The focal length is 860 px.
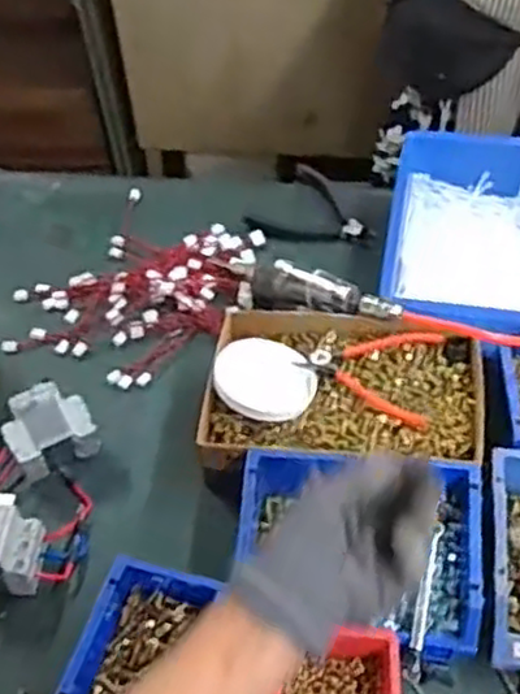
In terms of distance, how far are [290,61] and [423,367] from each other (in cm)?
123.4

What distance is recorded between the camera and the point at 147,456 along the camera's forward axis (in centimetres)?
85.3

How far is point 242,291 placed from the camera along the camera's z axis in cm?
99.3

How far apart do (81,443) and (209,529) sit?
15.1 cm

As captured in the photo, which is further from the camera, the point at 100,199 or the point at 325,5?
the point at 325,5

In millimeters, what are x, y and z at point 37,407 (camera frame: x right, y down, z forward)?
(-211, 59, 832)

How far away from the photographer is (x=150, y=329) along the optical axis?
966 mm

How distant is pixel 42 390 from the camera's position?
83.9 cm

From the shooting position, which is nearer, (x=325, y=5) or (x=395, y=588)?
(x=395, y=588)

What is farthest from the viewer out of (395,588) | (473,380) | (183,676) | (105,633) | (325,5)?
(325,5)

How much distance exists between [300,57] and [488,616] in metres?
1.511

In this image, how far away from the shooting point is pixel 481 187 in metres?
1.064

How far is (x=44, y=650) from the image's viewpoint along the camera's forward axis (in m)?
0.734

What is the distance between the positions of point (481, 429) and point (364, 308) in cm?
17.1

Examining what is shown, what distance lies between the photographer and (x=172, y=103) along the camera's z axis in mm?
2009

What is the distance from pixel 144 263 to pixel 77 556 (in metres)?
0.382

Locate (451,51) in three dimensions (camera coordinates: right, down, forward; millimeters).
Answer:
(293, -446, 1325)

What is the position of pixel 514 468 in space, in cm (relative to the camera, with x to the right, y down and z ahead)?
(22.7, 10.9, 74.9)

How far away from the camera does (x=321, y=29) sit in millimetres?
1873

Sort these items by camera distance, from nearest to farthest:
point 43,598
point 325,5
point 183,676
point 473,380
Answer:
point 183,676
point 43,598
point 473,380
point 325,5

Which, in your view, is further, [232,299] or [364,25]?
[364,25]

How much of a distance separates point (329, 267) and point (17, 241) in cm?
35.9

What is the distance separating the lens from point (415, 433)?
0.802 m
